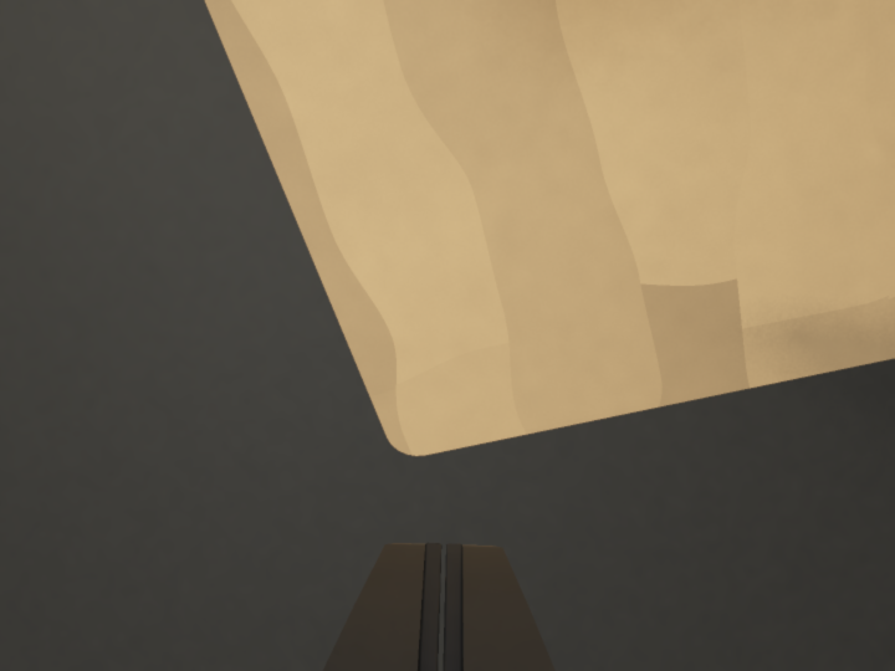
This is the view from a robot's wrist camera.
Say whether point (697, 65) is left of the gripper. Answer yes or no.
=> No
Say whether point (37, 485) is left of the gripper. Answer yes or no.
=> Yes
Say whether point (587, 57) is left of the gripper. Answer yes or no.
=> No
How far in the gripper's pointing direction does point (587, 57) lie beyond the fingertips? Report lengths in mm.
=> 135
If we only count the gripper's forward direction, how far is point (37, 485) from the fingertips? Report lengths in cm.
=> 13.5
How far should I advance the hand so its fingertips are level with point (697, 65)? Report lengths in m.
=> 0.134
